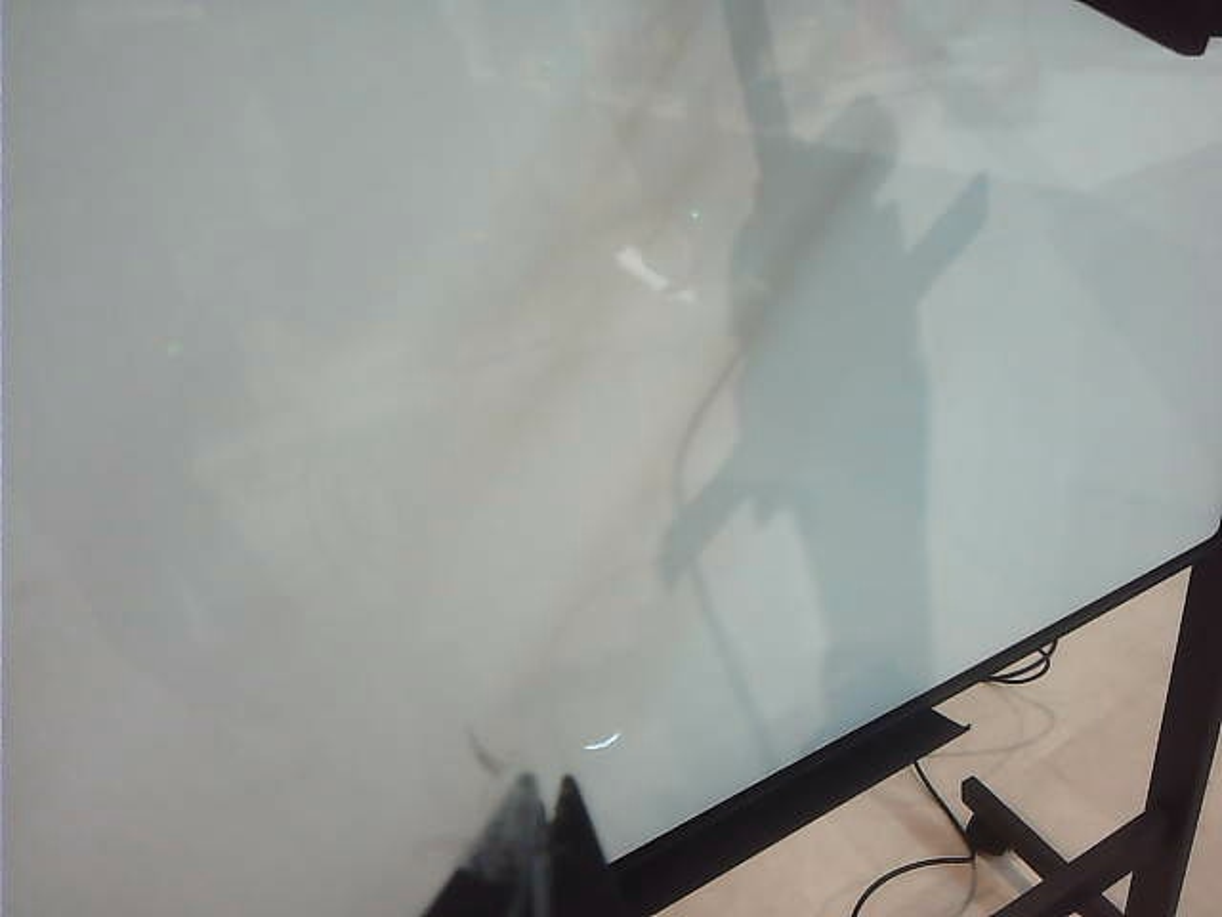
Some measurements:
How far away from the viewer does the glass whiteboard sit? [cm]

Around 34.6 centimeters.

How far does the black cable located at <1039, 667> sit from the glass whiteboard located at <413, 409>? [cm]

Around 137.1 centimeters.

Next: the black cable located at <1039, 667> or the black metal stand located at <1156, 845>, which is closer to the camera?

The black metal stand.

